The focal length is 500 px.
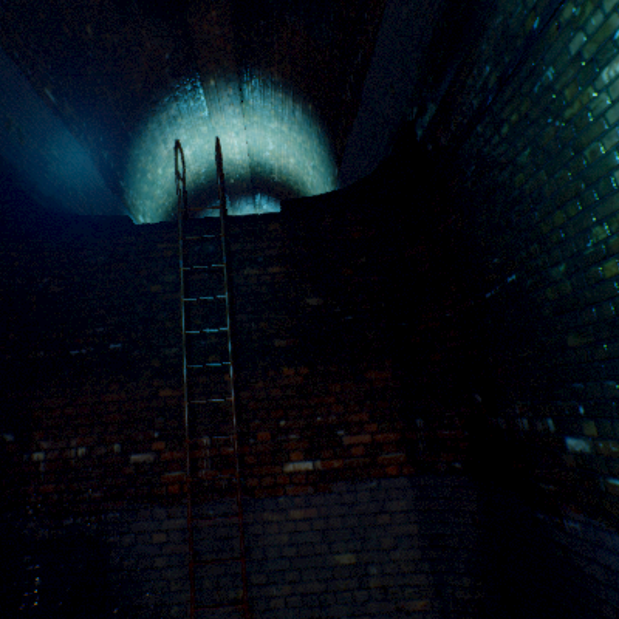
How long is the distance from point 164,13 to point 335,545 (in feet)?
27.4

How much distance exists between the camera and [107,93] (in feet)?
27.0

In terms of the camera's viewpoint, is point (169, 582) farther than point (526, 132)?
Yes

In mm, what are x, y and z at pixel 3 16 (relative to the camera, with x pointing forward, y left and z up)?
(5111, 3647, 3483)

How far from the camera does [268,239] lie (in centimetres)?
516

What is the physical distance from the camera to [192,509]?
15.3 feet

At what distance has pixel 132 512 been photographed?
463 centimetres

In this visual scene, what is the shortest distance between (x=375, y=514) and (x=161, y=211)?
10.6 m

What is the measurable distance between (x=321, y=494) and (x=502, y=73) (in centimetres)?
373

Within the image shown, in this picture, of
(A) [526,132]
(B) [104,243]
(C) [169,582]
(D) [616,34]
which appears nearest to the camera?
(D) [616,34]

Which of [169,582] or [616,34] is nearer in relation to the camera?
[616,34]

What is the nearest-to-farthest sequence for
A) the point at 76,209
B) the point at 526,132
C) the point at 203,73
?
the point at 526,132 < the point at 76,209 < the point at 203,73

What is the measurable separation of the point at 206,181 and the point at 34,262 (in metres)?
10.2

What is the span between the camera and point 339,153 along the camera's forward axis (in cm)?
945

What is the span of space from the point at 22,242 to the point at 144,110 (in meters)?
5.97

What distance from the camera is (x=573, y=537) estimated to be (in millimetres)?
3360

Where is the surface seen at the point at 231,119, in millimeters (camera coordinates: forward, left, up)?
(11459, 1938, 4667)

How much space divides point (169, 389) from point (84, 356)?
92 cm

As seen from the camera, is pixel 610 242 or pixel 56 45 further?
pixel 56 45

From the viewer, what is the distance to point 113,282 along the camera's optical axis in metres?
4.97

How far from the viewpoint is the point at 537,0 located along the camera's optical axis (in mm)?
2747

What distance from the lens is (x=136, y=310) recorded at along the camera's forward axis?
194 inches

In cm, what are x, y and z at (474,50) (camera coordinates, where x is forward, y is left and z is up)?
(358, -121, 194)
